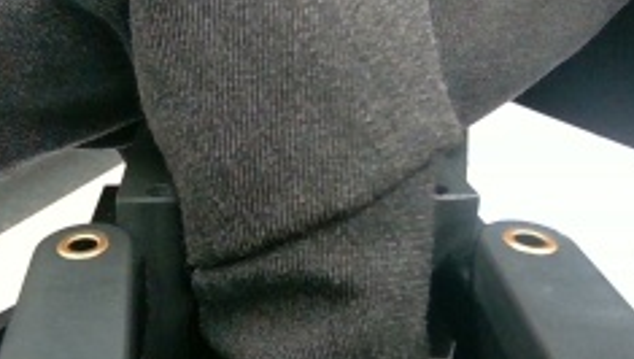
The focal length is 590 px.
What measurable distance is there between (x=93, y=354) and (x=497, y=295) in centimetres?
4.8

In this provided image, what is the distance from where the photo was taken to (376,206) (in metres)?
0.077

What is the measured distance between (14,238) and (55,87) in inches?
20.00

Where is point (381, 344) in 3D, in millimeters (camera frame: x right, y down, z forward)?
(8, 21, 78)

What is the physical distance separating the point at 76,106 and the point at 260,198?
0.037 m

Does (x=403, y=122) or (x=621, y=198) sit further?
(x=621, y=198)

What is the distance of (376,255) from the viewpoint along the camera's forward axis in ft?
0.251

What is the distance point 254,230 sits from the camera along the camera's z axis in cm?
7.4

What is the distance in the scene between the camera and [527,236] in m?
0.084

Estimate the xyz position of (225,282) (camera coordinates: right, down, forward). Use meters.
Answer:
(-0.012, 0.013, 0.076)

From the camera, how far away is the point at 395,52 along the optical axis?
78 millimetres

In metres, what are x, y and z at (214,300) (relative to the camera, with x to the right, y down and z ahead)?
(-0.014, 0.016, 0.078)

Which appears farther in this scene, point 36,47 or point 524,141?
point 524,141

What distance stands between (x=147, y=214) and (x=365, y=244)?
30 millimetres

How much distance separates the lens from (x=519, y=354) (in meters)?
0.068

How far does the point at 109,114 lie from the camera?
0.093 m

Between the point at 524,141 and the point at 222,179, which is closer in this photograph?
the point at 222,179

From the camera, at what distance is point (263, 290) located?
0.249 feet

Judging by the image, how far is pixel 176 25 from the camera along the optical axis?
7.1 cm

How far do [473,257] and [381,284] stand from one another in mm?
15
